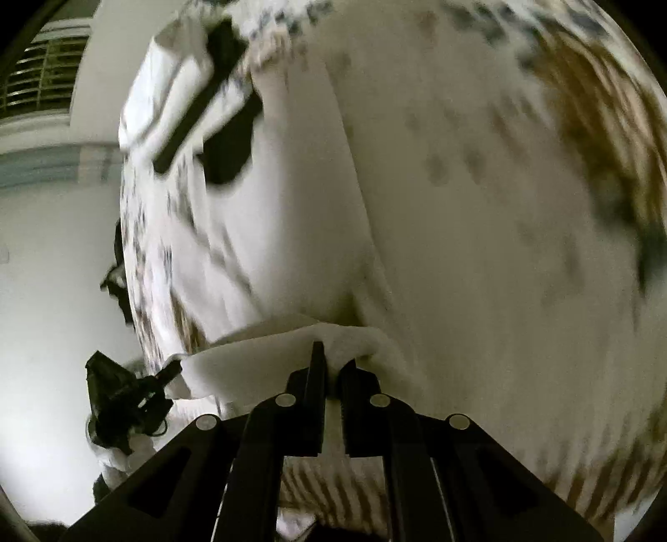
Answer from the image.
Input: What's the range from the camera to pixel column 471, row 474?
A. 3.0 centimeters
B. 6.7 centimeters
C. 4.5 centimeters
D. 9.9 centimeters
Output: C. 4.5 centimeters
